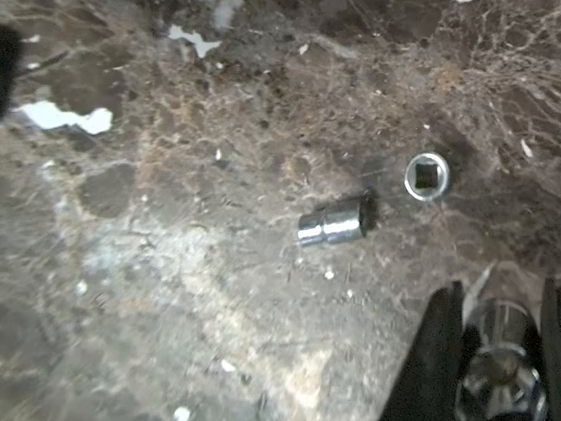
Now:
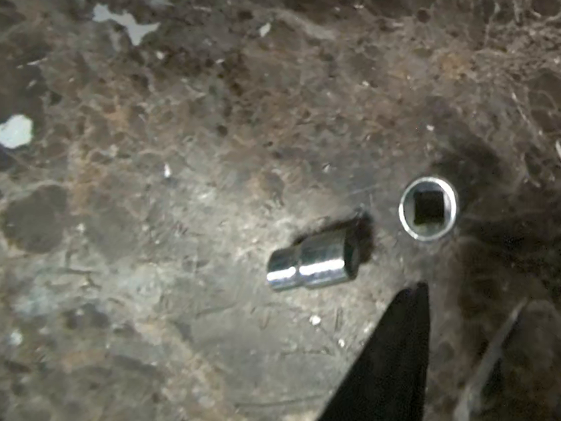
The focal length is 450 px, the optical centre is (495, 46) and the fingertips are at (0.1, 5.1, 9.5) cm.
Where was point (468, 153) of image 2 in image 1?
[455, 146]
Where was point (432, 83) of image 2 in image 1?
[430, 92]
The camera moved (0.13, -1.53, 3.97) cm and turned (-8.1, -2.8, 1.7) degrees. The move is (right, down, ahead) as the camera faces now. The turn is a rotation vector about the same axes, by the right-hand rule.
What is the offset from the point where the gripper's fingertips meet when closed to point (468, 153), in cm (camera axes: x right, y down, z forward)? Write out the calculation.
In image 1: (455, 146)
Lens distortion: small
With the camera's turn undone = (455, 146) rotated by (8.1, 2.8, -1.7) degrees = (480, 81)
Shift in y = 81 - 153 = -72 px
Pixels from centre = 81 - 46 = 35 px
Depth = (focal length × move down - pixels from centre × move ahead) / shift = (450 × (-1.53) - 35 × 3.97) / (-72) = (-688.5 - 138.95) / (-72) = -827.45 / (-72) = 11.5 cm
Right of the camera = (x - centre x) × depth / focal length = (468 - 495) × 11.5 / 450 = -0.7 cm
Down from the camera = (y - centre y) × depth / focal length = (153 - 46) × 11.5 / 450 = 2.7 cm
Offset = (right, down, depth) - fingertips = (-0.7, 2.7, 11.5) - (0.1, 5.1, 9.5) = (-0.8, -2.4, 2.0) cm
Would the fingertips close on that exact spot? no
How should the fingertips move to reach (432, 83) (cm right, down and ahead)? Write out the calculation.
In image 1: (430, 92)
Lens distortion: small
With the camera's turn undone = (430, 92) rotated by (8.1, 2.8, -1.7) degrees = (453, 30)
Shift in y = 30 - 83 = -53 px
Pixels from centre = 30 - 46 = -16 px
Depth = (focal length × move down - pixels from centre × move ahead) / shift = (450 × (-1.53) - (-16) × 3.97) / (-53) = (-688.5 - (-63.52)) / (-53) = -624.98 / (-53) = 11.8 cm
Right of the camera = (x - centre x) × depth / focal length = (432 - 495) × 11.8 / 450 = -1.7 cm
Down from the camera = (y - centre y) × depth / focal length = (83 - 46) × 11.8 / 450 = 1.0 cm
Offset = (right, down, depth) - fingertips = (-1.7, 1.0, 11.8) - (0.1, 5.1, 9.5) = (-1.8, -4.1, 2.3) cm
Would the fingertips close on that exact spot? no
